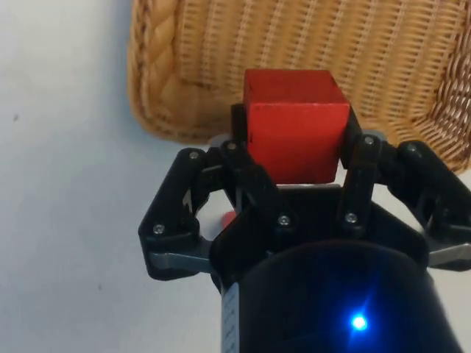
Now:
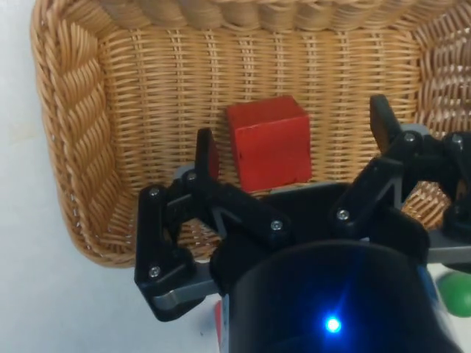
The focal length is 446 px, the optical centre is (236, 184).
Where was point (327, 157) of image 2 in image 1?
[369, 84]
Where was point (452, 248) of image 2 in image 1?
moved
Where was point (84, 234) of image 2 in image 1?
[143, 98]
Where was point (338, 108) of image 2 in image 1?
[391, 36]
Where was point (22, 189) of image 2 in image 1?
[71, 52]
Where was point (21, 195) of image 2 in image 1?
[68, 58]
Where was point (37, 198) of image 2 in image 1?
[84, 66]
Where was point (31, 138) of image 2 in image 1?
out of view
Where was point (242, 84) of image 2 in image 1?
out of view
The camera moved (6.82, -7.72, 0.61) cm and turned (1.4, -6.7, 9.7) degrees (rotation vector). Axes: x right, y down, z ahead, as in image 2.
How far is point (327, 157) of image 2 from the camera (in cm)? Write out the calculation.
In image 1: (369, 84)
Lens distortion: small
Corrected for the turn = (369, 84) rotated by (-1.4, 6.7, -9.7) degrees = (408, 65)
Shift in y = 65 − 157 = -92 px
Pixels from centre = 65 − 184 = -119 px
Depth = (focal length × move down − pixels from centre × move ahead) ÷ shift = (446 × (-7.72) − (-119) × 0.61) ÷ (-92) = (-3443.12 − (-72.59)) ÷ (-92) = -3370.53 ÷ (-92) = 36.6 cm
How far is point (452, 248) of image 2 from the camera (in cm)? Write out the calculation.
In image 1: it moved, so can't triangulate
Estimated depth ≈ 14.7 cm
